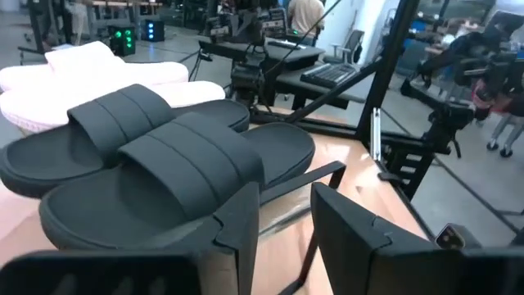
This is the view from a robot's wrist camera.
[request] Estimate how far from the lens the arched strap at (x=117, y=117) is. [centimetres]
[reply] 22.7
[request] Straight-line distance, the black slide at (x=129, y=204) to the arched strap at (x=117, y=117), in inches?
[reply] 3.3
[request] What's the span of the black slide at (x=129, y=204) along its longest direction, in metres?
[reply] 0.250
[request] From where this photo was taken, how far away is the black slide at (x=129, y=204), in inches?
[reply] 7.4
